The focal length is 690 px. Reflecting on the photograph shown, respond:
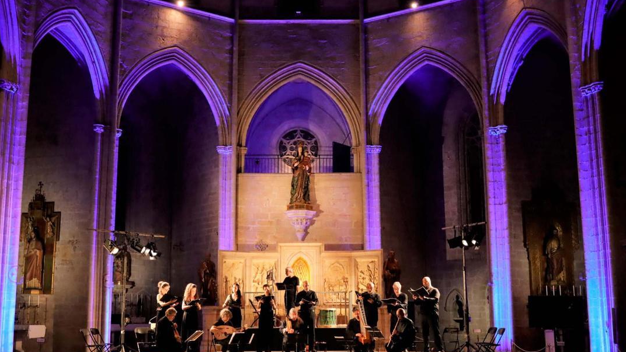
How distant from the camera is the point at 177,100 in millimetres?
22908

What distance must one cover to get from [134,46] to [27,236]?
5920 mm

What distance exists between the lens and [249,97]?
2090 centimetres

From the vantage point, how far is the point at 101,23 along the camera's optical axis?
59.6 ft

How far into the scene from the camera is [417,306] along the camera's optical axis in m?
21.7

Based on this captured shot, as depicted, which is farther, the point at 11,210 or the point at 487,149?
the point at 487,149

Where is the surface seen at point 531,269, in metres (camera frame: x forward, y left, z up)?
(18.05, -5.68, -2.45)

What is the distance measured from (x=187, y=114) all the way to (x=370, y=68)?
6.28 metres

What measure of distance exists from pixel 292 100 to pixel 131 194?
6226 mm

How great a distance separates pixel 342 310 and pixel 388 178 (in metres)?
4.97

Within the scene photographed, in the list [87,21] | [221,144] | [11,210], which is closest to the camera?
[11,210]

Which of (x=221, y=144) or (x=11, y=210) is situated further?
(x=221, y=144)

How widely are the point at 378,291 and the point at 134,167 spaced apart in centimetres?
900

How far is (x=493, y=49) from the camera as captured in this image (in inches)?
729

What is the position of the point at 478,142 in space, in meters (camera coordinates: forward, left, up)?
(21.58, -5.16, 1.04)

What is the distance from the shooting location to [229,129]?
68.0 feet

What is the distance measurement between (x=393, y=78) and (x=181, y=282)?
9170 millimetres

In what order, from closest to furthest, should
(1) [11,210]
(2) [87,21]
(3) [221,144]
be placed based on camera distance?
1. (1) [11,210]
2. (2) [87,21]
3. (3) [221,144]

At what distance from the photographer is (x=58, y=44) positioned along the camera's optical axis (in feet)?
64.2

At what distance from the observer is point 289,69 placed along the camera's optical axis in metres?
21.1

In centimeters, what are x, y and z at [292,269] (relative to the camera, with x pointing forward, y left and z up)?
(1888, 55, -258)

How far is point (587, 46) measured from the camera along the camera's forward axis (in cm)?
1428
